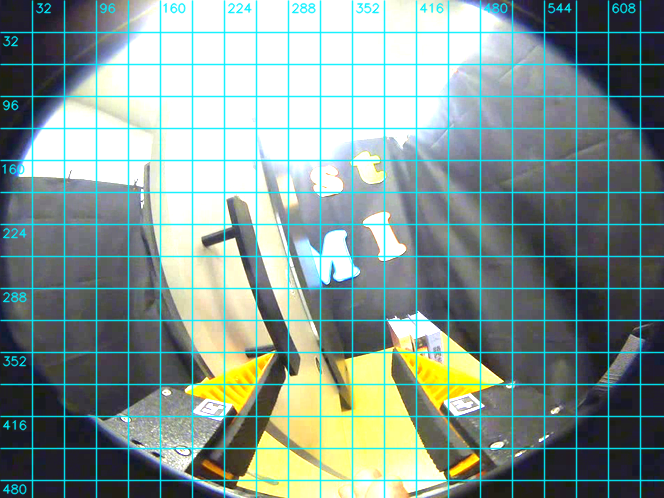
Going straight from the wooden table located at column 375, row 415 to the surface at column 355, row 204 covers 1.20 m.
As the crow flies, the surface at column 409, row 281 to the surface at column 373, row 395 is 0.81 m.
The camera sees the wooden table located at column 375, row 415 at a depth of 0.40 m.
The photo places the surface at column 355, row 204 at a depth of 1.32 m.
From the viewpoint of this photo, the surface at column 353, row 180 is 1.37 m away.
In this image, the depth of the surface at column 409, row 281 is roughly 1.19 m.
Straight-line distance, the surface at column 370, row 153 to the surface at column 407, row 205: 0.50 m.
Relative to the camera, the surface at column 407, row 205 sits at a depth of 1.31 m.
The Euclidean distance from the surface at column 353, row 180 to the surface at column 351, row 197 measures 0.14 m.
